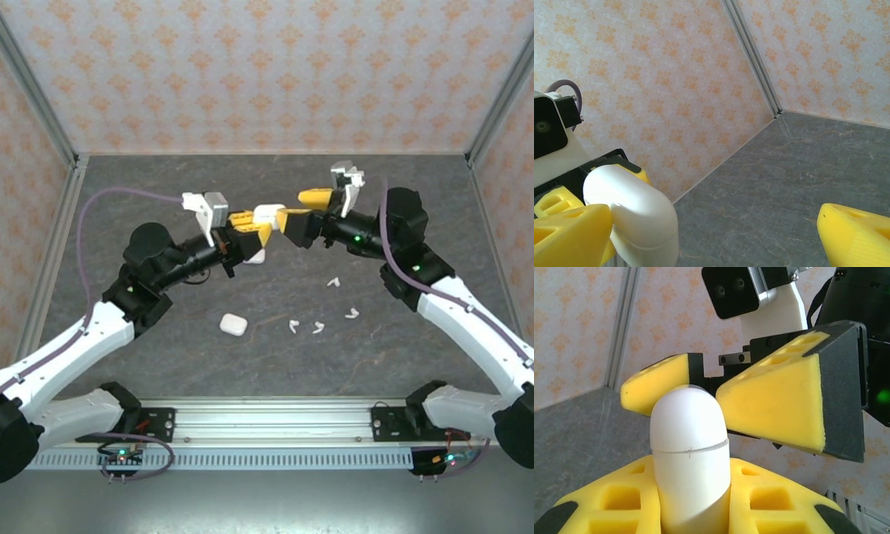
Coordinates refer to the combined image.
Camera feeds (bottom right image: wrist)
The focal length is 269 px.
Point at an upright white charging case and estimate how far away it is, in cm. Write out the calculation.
Position in the image: (688, 462)
Endpoints: (654, 467), (729, 457)
Apparent span = sqrt((729 - 654)^2 + (467 - 457)^2) = 76 px
Physical span ≈ 1.9 cm
Distance from the camera = focal length * physical span / apparent span = 269 * 1.9 / 76 = 6.7 cm
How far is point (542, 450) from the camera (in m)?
0.55
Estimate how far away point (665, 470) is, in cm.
6.6
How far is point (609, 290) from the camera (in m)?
0.77
